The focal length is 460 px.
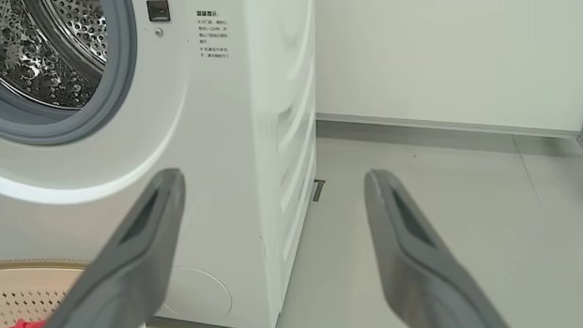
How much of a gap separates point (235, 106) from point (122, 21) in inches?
5.74

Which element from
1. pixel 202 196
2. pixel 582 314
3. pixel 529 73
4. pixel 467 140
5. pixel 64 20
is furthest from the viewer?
pixel 467 140

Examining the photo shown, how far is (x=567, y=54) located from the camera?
99.7 cm

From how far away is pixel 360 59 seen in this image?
1082 mm

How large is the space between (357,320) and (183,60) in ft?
1.557

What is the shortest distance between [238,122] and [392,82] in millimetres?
688

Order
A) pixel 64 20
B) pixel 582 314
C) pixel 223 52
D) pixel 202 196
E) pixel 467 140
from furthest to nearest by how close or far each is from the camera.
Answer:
pixel 467 140 > pixel 64 20 > pixel 582 314 > pixel 202 196 > pixel 223 52

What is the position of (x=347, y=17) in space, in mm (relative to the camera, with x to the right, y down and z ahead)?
(118, -327, 1043)

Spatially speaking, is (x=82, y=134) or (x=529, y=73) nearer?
(x=82, y=134)

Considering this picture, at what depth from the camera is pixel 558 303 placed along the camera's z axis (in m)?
0.739

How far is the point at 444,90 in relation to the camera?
108.2 cm

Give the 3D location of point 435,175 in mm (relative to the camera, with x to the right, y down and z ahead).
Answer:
(319, 25, 1078)

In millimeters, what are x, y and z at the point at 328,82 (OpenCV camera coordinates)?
(81, -197, 1125)

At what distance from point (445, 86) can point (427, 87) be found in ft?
0.125

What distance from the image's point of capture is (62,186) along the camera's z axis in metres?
0.593

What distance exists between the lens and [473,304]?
0.081m

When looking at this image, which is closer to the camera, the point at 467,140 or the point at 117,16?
the point at 117,16

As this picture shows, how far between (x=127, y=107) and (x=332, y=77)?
2.203 feet

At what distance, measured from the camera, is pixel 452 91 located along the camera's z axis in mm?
1078

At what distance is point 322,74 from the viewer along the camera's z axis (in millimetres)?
1119

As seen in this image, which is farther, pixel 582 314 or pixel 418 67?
pixel 418 67

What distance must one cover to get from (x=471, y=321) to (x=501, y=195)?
1005 mm

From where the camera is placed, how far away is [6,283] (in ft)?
2.017
